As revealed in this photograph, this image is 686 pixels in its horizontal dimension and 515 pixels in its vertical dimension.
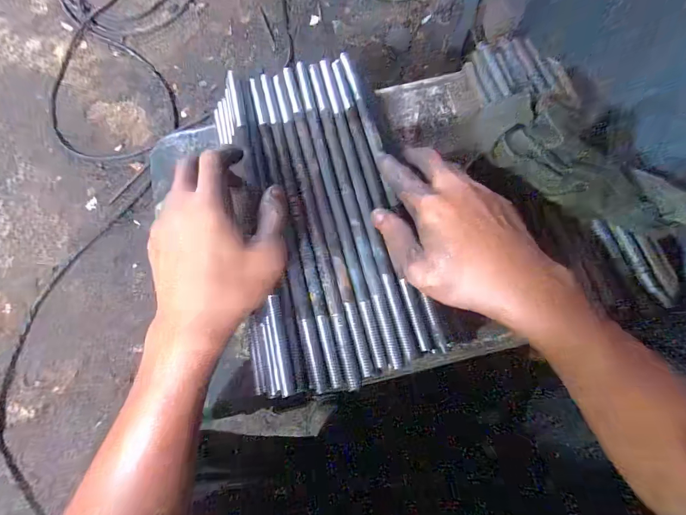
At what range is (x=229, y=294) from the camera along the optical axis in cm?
22.9

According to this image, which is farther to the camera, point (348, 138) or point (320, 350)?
point (348, 138)

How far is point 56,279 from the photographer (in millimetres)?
764

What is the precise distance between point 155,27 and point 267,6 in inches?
12.44

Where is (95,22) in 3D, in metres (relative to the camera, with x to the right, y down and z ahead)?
(-0.681, -0.645, 0.945)

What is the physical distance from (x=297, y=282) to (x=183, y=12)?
1053 millimetres

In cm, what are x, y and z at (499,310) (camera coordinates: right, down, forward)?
(10.2, 3.5, 22.3)

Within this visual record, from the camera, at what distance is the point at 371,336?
274mm

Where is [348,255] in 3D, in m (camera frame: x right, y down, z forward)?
(0.005, -0.001, 0.292)

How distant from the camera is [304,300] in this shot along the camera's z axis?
11.11 inches

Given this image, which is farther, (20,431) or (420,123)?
(20,431)

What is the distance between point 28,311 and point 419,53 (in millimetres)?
1135

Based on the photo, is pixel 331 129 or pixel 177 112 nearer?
pixel 331 129

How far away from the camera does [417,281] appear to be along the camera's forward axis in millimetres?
243

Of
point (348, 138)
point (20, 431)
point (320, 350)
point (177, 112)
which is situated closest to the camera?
point (320, 350)

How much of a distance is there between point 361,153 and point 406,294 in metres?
0.14

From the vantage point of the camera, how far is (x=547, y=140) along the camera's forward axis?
0.30 metres

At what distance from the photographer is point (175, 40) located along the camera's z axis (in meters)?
0.93

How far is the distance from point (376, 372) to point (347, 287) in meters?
0.07

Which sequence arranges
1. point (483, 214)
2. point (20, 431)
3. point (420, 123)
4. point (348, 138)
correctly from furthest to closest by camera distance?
point (20, 431)
point (420, 123)
point (348, 138)
point (483, 214)

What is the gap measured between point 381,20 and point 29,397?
121.9 cm

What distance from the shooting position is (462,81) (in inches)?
15.86

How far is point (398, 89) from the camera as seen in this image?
0.41 m
